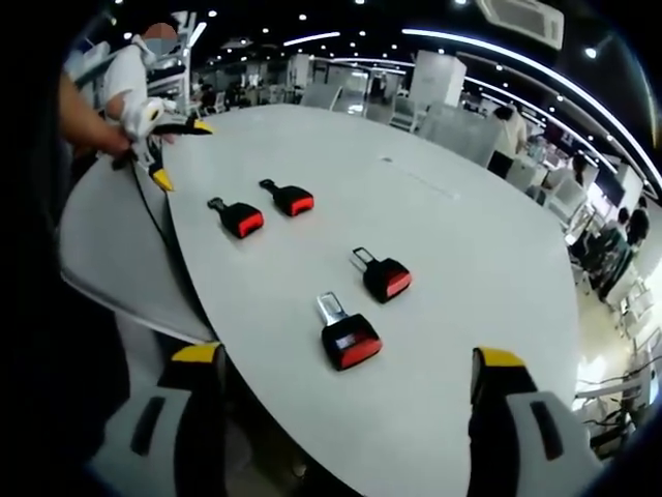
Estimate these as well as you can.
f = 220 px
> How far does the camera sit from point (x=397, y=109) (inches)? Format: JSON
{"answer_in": 115.9}
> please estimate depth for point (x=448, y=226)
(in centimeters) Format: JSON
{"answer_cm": 41.0}
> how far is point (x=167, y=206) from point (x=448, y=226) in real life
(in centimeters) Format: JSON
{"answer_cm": 62.8}
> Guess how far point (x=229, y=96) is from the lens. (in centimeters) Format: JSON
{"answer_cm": 348.7}
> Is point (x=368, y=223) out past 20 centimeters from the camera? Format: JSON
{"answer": true}
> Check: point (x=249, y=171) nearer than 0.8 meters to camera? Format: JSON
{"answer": true}
